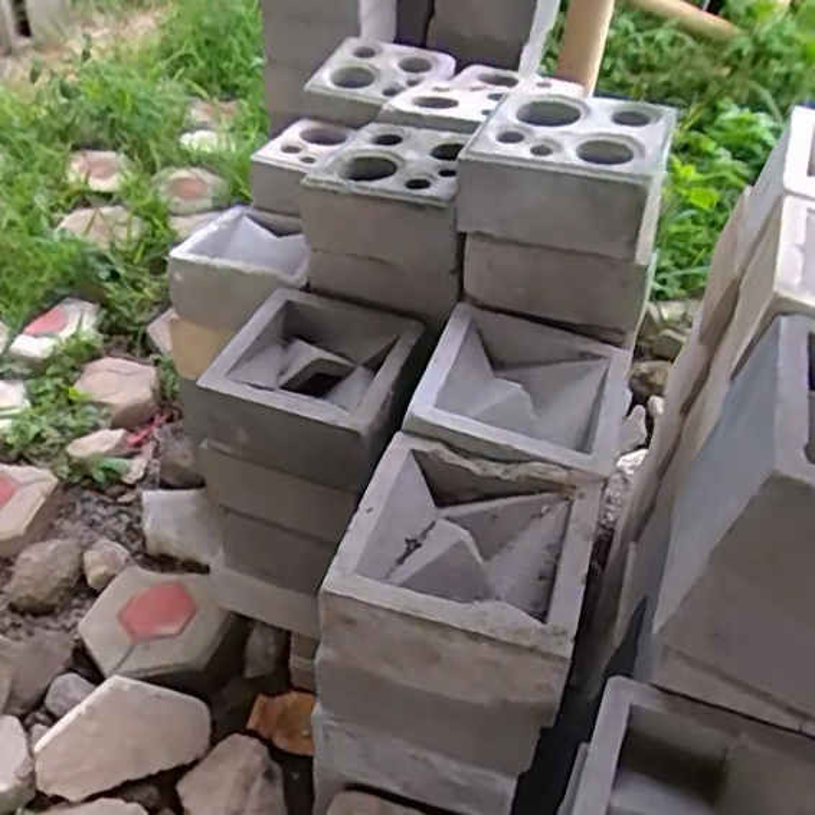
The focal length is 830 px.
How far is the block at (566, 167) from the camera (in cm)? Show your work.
Edges: (460, 153), (662, 185)
Real size ≈ 22.7 cm
Apparent size = √((662 - 460)² + (185 - 153)²) = 205 px
Distance from the camera = focal length · real size / apparent size = 830 · 22.7 / 205 = 91.9 cm
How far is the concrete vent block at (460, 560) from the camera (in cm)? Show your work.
Edges: (330, 564), (576, 630)
Real size ≈ 22.7 cm
Apparent size = √((576 - 330)² + (630 - 564)²) = 255 px
Distance from the camera = focal length · real size / apparent size = 830 · 22.7 / 255 = 73.9 cm
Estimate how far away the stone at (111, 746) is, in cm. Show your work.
Edges: (35, 769), (209, 709)
Real size ≈ 22.1 cm
Apparent size = √((209 - 35)² + (769 - 709)²) = 184 px
Distance from the camera = focal length · real size / apparent size = 830 · 22.1 / 184 = 99.7 cm
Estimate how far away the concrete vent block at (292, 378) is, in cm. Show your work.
Edges: (182, 385), (384, 448)
Real size ≈ 25.2 cm
Apparent size = √((384 - 182)² + (448 - 385)²) = 212 px
Distance from the camera = focal length · real size / apparent size = 830 · 25.2 / 212 = 98.7 cm
